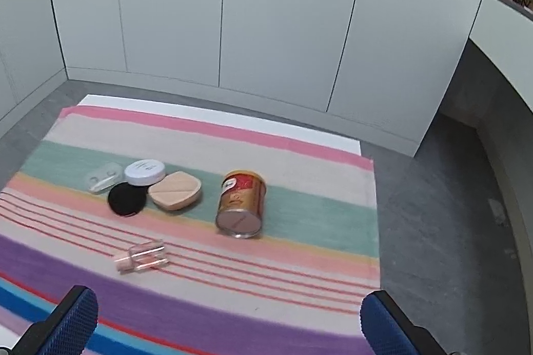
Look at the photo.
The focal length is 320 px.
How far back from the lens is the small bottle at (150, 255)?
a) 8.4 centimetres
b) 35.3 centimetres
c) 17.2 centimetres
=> b
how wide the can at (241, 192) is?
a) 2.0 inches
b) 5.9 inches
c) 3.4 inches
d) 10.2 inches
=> a
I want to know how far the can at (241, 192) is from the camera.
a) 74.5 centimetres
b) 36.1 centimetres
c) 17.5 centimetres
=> b
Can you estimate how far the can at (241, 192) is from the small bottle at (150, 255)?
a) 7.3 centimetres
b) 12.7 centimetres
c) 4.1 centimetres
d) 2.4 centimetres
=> b
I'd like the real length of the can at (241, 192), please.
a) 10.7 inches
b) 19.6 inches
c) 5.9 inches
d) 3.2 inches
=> d
